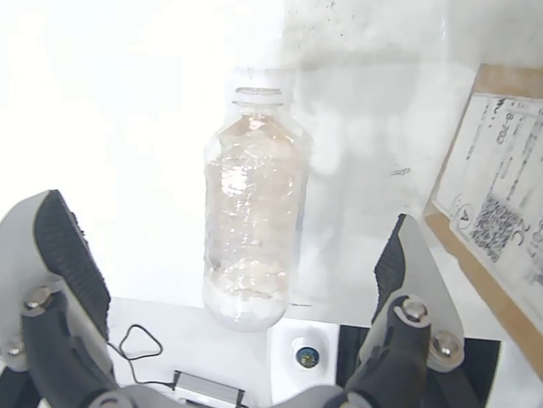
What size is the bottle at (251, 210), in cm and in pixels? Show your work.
Actual size ≈ 17.2 cm
Endpoints: (243, 330), (262, 71)
Size in pixels = sqrt((262 - 243)^2 + (330 - 71)^2) = 260 px
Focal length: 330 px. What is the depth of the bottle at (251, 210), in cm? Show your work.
Distance = focal length * actual size / size in pixels = 330 * 17.2 / 260 = 21.8 cm
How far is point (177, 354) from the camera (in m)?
1.224
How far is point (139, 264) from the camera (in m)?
0.307
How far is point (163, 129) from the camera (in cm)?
24.9
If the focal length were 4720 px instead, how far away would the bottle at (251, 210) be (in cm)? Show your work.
Distance = focal length * actual size / size in pixels = 4720 * 17.2 / 260 = 312.2 cm
